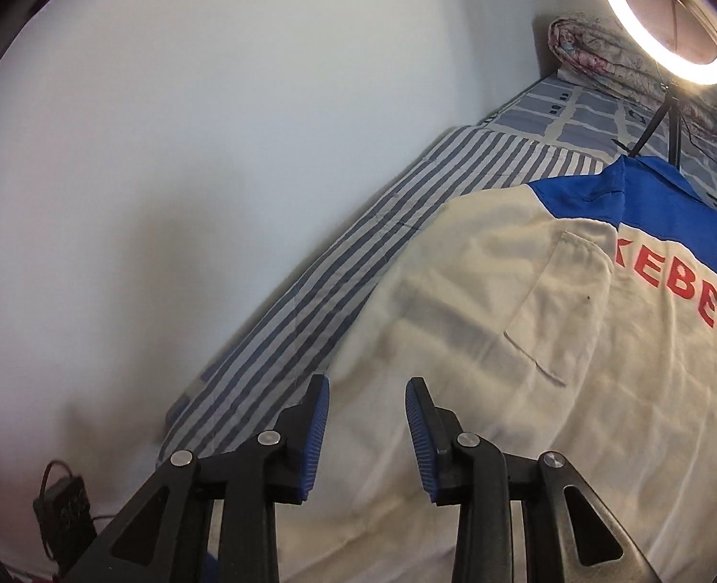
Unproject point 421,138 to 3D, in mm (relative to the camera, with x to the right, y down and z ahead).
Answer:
(106, -264, 447)

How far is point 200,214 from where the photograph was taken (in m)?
0.272

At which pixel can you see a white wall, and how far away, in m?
(193, 165), 0.242 m

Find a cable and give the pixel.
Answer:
[43, 523]

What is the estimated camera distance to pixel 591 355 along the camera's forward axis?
0.171 meters

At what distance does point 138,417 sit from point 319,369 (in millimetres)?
286

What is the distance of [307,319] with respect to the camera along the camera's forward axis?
0.297 m

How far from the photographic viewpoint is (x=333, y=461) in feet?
0.632

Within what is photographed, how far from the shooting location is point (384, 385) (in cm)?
21.7

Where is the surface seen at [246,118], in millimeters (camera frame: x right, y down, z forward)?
(-119, -183, 256)

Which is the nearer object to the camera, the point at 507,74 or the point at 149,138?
the point at 149,138

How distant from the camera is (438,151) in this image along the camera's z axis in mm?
421

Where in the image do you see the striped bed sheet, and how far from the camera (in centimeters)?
(322, 308), 29.9 centimeters

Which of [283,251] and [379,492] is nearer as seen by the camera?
[379,492]

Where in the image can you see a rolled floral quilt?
(600, 55)

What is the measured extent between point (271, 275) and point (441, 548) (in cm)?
35.0

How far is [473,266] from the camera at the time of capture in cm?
25.6

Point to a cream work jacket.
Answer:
(528,356)

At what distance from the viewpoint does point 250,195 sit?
0.305 metres

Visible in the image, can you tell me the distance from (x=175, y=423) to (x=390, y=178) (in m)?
0.453

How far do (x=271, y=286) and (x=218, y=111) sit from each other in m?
0.232
